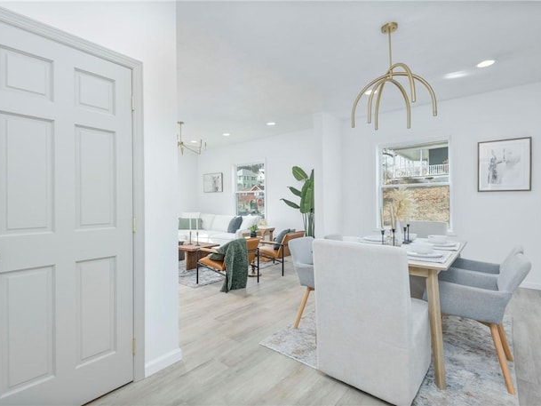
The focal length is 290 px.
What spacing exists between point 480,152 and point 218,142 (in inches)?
216

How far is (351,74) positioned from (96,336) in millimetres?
3512

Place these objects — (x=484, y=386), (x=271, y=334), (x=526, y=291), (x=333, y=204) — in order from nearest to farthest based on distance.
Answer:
(x=484, y=386), (x=271, y=334), (x=526, y=291), (x=333, y=204)

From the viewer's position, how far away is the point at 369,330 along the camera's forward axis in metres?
1.66

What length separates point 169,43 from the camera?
2.07 meters

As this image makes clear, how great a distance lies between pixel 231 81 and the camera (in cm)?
363

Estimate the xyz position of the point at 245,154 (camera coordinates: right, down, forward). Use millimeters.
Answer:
(-632, -1244, 7405)

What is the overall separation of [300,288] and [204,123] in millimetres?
3591

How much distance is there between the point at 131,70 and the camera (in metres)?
1.86

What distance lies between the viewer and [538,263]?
12.1 ft

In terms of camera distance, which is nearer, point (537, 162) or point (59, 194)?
point (59, 194)

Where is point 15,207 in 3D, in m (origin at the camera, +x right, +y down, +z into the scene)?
(-1.26, 0.02, 1.44)

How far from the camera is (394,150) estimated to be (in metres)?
4.87

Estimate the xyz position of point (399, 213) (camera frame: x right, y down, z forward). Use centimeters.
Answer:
(110, 9, 249)

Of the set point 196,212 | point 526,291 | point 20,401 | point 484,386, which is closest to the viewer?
point 20,401

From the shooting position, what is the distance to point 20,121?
1454 millimetres

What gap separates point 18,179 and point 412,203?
2674 millimetres

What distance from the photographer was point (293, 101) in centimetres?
443

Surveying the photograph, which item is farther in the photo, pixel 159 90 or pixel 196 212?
pixel 196 212

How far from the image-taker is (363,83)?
372 cm

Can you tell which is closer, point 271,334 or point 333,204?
point 271,334

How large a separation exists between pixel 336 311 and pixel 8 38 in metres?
2.24

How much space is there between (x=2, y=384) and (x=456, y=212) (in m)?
4.92
